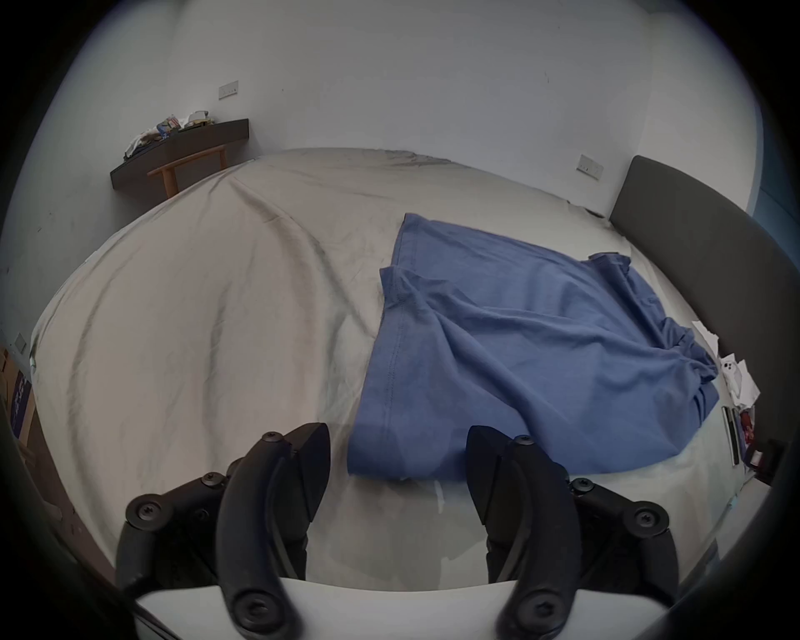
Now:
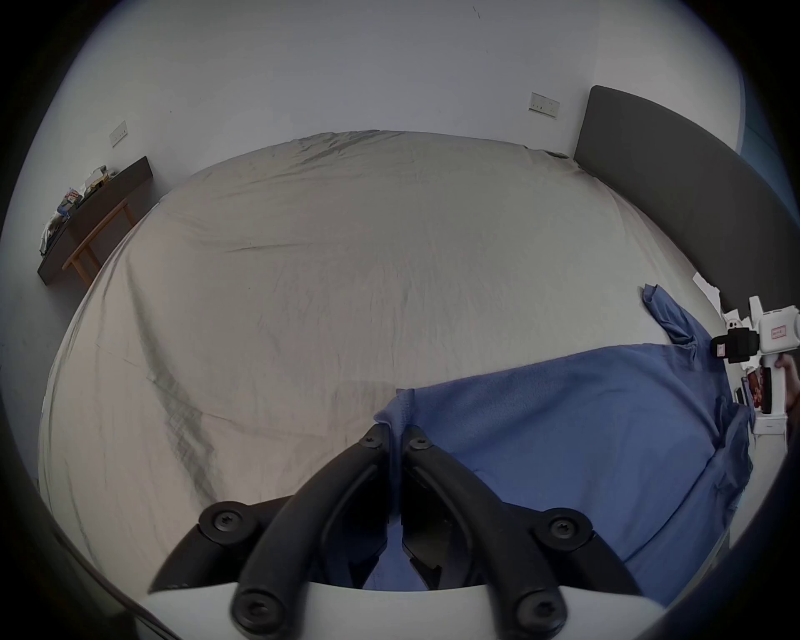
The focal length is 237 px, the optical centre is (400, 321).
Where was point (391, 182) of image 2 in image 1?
[457, 191]
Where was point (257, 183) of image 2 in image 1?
[356, 167]
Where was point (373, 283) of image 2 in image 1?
[443, 225]
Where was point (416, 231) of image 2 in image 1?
[471, 214]
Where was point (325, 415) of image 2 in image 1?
[409, 256]
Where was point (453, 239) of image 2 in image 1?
[493, 224]
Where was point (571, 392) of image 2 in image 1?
[556, 296]
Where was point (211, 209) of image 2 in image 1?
[318, 171]
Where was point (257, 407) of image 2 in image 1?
[365, 246]
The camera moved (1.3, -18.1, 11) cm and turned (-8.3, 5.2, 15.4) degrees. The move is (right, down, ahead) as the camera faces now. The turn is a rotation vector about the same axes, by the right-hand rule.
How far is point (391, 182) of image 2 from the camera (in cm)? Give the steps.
In image 1: (457, 191)
Lens distortion: too large to triangulate
Depth by eye ≈ 40.1 cm
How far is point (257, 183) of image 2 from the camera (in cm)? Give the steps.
In image 1: (356, 167)
Lens distortion: too large to triangulate
Depth by eye ≈ 44.4 cm
